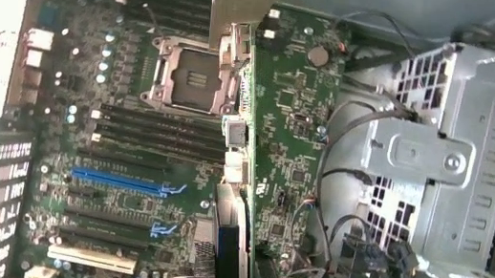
<question>If a curtain were drawn across the photo starting from the left edge, would the silver bracket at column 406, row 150 be hidden before the centre is?</question>
<answer>no</answer>
<question>If the processor socket tows the silver bracket behind it, which way is the pair heading in the image, left or right?</question>
<answer>left</answer>
<question>Rotate this image 180 degrees: would the silver bracket then appear higher than the processor socket?</question>
<answer>yes</answer>
<question>With pixel rows counted downward from the top edge, which has the smaller row number, the processor socket or the silver bracket?</question>
<answer>the processor socket</answer>
